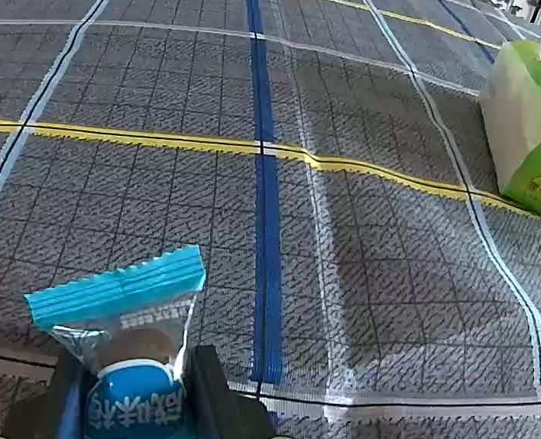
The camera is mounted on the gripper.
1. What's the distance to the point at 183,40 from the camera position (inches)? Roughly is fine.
About 10 inches.
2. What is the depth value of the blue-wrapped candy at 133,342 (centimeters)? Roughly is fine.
About 10 centimeters.
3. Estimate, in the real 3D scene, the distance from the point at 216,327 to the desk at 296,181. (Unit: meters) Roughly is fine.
About 0.07 meters.
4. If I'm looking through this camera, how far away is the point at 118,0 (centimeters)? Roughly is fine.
About 29 centimeters.
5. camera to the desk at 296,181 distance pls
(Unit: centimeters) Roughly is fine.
About 19 centimeters.
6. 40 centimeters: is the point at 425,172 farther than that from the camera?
No.
